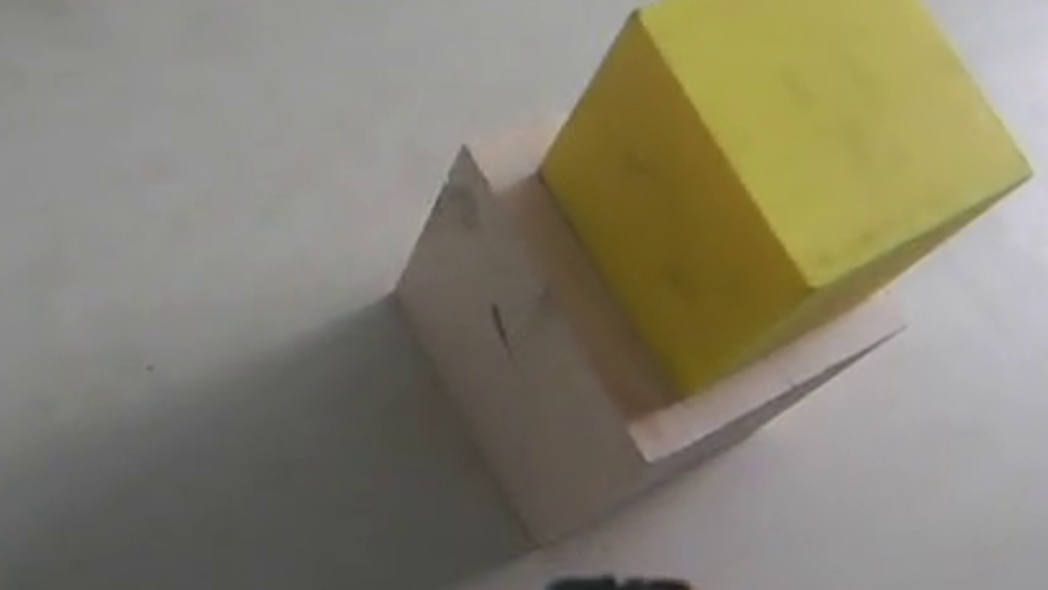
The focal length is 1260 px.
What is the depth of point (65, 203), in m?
0.318
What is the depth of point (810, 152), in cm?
22.6
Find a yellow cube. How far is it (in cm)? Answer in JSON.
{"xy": [780, 137], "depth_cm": 22.5}
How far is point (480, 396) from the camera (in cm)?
31.7
